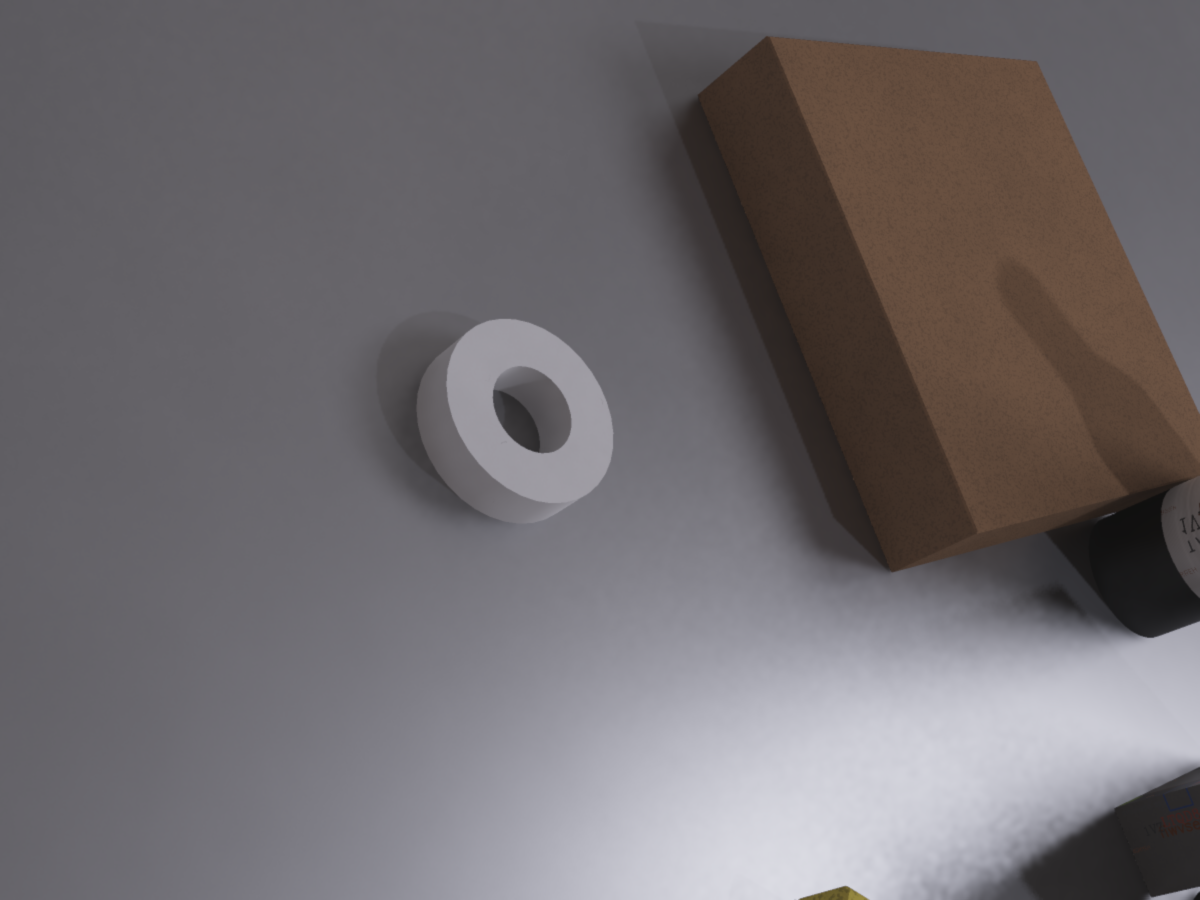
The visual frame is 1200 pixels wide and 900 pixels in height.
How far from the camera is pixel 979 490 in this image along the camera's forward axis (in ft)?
2.060

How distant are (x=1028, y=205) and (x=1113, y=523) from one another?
0.151 metres

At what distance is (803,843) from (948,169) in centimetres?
31.0

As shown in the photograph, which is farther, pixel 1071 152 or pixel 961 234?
pixel 1071 152

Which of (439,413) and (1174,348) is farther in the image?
(1174,348)

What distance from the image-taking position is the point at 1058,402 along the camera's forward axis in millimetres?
688

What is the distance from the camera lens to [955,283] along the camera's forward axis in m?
0.676

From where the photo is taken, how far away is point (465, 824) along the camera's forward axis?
0.483 meters

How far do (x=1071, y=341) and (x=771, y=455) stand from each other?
0.560ft

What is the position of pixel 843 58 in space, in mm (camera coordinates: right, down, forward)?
(105, -168, 692)

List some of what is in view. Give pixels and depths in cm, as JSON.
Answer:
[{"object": "box", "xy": [952, 291], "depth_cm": 67.2}]

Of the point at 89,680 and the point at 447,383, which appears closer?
the point at 89,680

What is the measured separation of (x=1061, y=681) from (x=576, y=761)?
0.880 ft

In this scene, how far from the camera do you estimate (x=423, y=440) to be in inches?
20.85

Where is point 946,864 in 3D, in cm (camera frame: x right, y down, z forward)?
(13.0, 15.5, 60.2)

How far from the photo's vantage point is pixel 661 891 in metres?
0.517

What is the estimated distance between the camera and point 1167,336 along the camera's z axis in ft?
2.848

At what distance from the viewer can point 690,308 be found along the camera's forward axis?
0.639 meters
